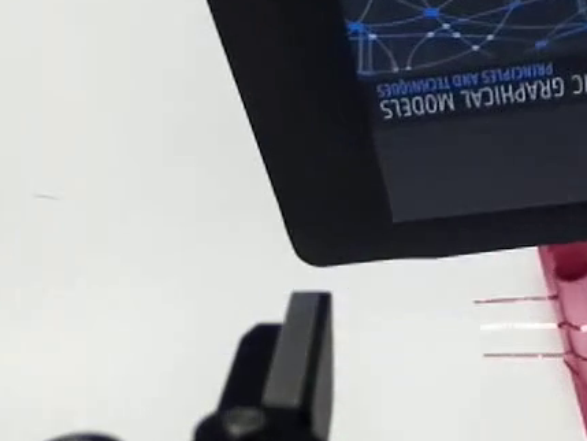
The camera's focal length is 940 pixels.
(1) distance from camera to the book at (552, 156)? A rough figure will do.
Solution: 52 centimetres from the camera.
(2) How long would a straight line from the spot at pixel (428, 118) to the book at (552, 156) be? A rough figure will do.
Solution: Close to 7 centimetres.
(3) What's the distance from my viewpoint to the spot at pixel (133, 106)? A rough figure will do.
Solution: Maybe 62 centimetres.
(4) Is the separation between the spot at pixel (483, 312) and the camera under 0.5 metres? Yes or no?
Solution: no
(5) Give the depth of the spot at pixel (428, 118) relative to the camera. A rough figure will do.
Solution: It's about 52 centimetres away.
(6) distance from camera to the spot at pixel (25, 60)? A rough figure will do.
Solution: About 62 centimetres.
